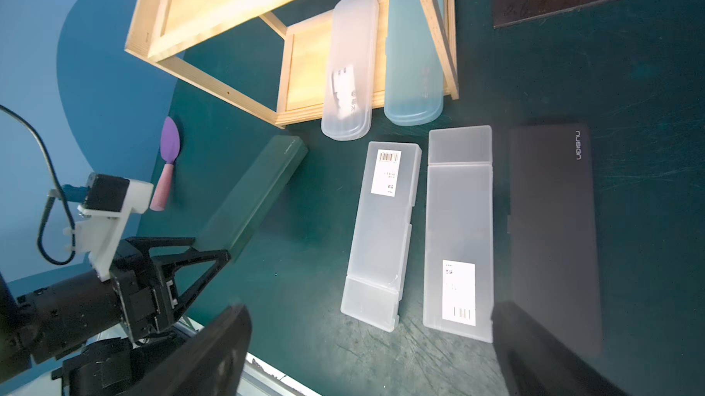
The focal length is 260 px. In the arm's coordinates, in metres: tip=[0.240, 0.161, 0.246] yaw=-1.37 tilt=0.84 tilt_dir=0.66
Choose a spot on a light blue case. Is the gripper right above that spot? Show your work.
Light blue case: pixel (414, 47)
Going straight down, the gripper lands at: (453, 281)
Error right in the picture ~ -0.025 m
Error up in the picture ~ 0.270 m
Picture right, in the arm's axes = (cos(yaw), sin(yaw)) = (cos(-1.37), sin(-1.37)) = (0.199, -0.980)
Picture up, in the arm's axes = (-sin(yaw), cos(yaw)) = (0.980, 0.199)
Move = error right * picture right + error up * picture up = -0.025 * (0.199, -0.980) + 0.270 * (0.980, 0.199) = (0.260, 0.078) m
Target = tip + move = (0.240, 0.161) + (0.260, 0.078) = (0.500, 0.239) m
Distance to move = sqrt(0.260**2 + 0.078**2) = 0.271 m
Lined up (within 0.02 m)? 0.271 >= 0.02, so no
